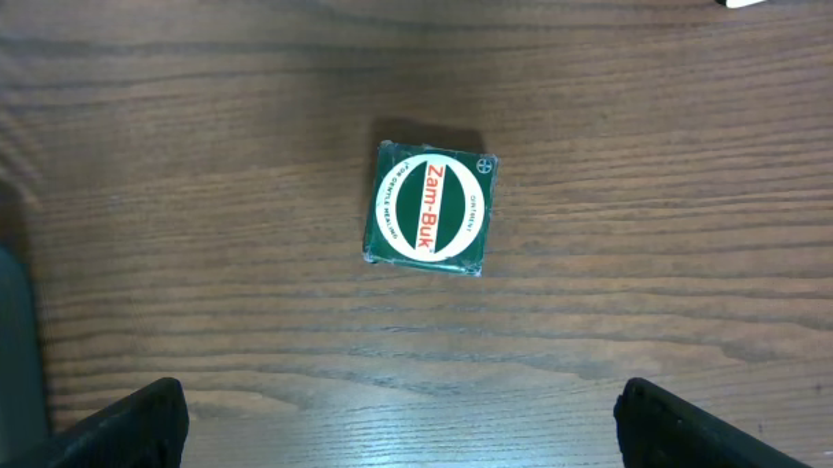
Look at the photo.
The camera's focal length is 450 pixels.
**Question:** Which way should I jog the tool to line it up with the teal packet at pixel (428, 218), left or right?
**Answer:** right

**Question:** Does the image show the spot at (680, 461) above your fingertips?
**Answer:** no

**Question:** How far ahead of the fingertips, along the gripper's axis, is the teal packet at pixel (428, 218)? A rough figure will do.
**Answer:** 14 centimeters

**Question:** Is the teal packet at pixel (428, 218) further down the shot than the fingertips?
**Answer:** no

